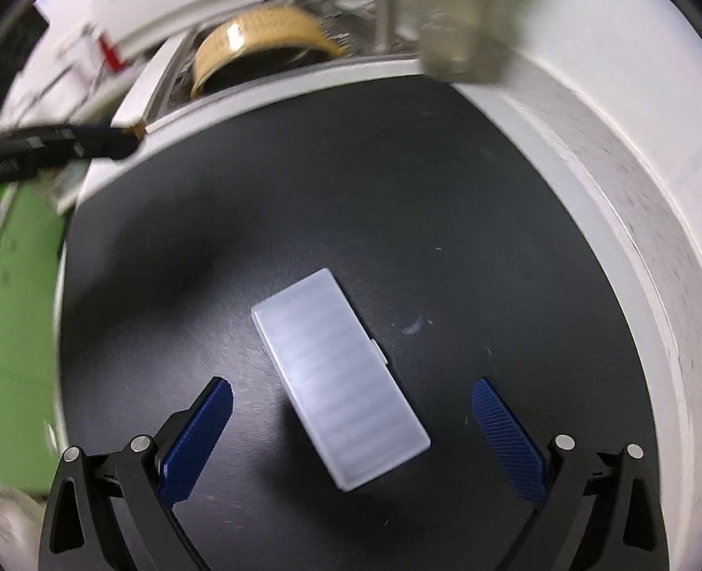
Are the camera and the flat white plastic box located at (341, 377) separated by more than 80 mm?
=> yes
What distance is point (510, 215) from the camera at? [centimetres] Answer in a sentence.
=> From the lens, point (510, 215) is about 17.9 cm away.
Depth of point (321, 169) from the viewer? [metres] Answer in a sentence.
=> Looking through the camera, point (321, 169) is about 0.201 m away.
